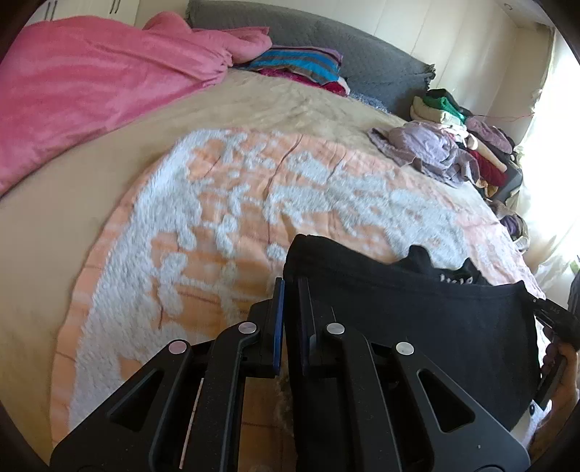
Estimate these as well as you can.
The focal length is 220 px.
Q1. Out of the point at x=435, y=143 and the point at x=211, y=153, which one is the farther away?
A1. point at x=435, y=143

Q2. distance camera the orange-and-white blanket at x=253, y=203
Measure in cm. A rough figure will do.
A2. 23

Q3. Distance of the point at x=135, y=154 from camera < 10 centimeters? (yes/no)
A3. No.

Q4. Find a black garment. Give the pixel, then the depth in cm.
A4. x=416, y=320, 15 centimeters

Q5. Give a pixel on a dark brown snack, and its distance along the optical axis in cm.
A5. Can't see any dark brown snack.

